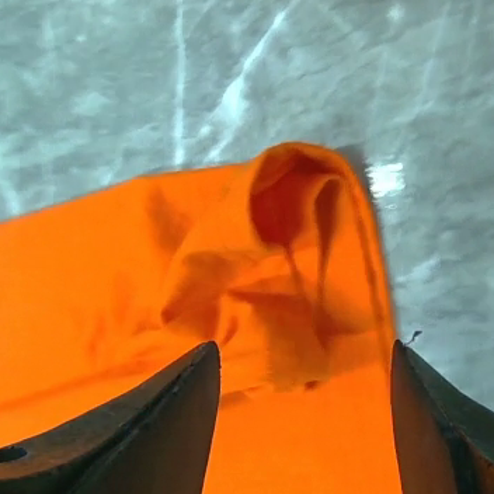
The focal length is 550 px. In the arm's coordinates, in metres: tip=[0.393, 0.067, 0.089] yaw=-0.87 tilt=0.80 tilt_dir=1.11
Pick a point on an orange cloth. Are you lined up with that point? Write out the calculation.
Orange cloth: pixel (7, 327)
Where the gripper would land if lowered straight down: (380, 311)
Gap right in the image ≈ -0.208 m
Gap up in the image ≈ -0.025 m
Image right, in the arm's axes = (cos(yaw), sin(yaw)) = (cos(-0.87), sin(-0.87)) = (0.645, -0.764)
Image up, in the arm's axes = (-sin(yaw), cos(yaw)) = (0.764, 0.645)
Move = gap right × image right + gap up × image up = -0.208 × (0.645, -0.764) + (-0.025) × (0.764, 0.645) = (-0.153, 0.143) m
Target = tip + move = (0.393, 0.067) + (-0.153, 0.143) = (0.240, 0.210) m
Length of the move = √((-0.153)² + 0.143²) = 0.209 m
Lined up (within 0.02 m)? 0.209 ≥ 0.02, so no
